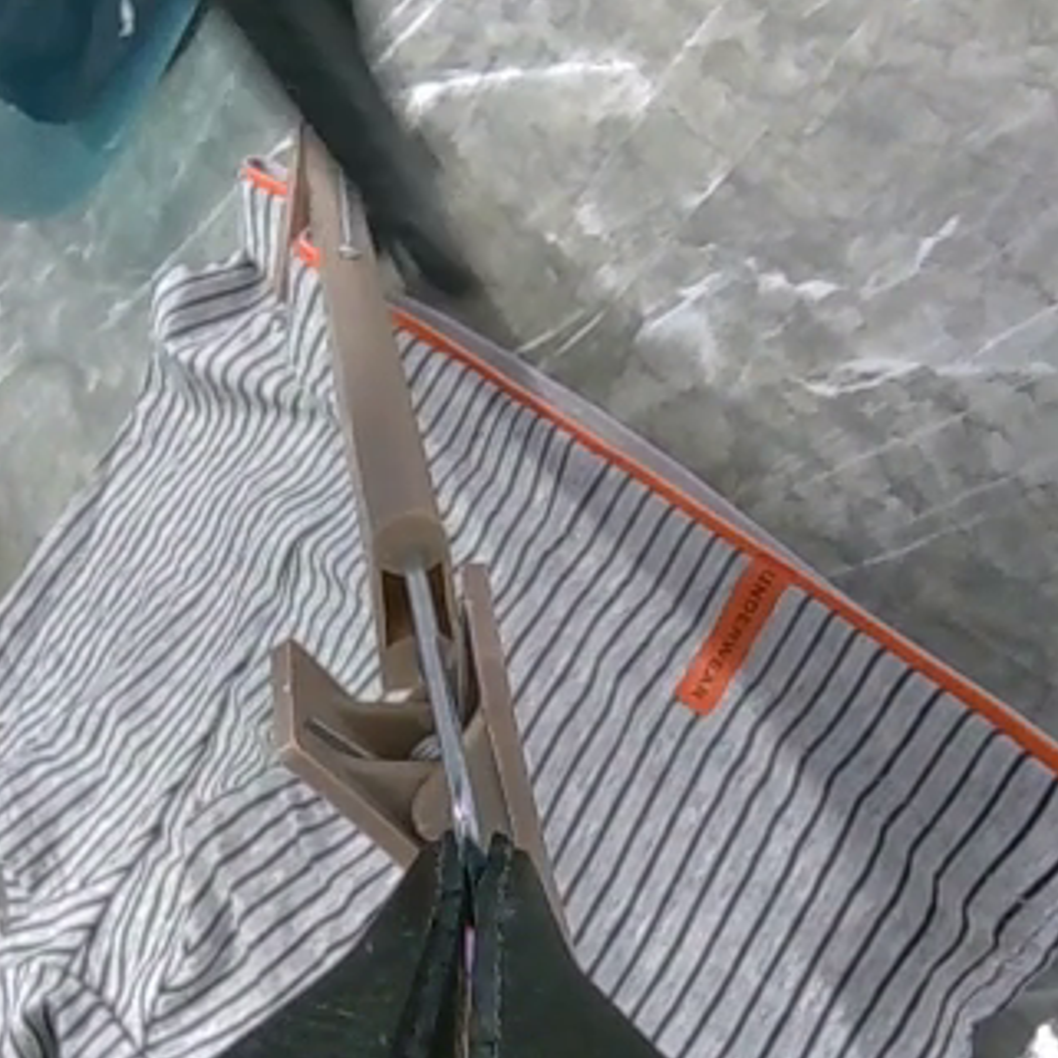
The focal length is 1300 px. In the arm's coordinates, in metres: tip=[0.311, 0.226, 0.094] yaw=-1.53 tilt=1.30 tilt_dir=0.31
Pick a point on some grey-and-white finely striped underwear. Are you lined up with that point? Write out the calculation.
Grey-and-white finely striped underwear: pixel (822, 855)
Where the gripper would land if lowered vertically: (858, 948)
Error right in the image: about -0.005 m
Error up in the image: about 0.015 m
Image right, in the arm's axes = (cos(yaw), sin(yaw)) = (cos(-1.53), sin(-1.53)) = (0.041, -0.999)
Image up, in the arm's axes = (-sin(yaw), cos(yaw)) = (0.999, 0.041)
Move = error right * image right + error up * image up = -0.005 * (0.041, -0.999) + 0.015 * (0.999, 0.041) = (0.015, 0.006) m
New position = tip + move = (0.311, 0.226) + (0.015, 0.006) = (0.326, 0.232) m
Length of the move = sqrt(0.015^2 + 0.006^2) = 0.016 m
Lined up (within 0.02 m)? 0.016 < 0.02, so yes
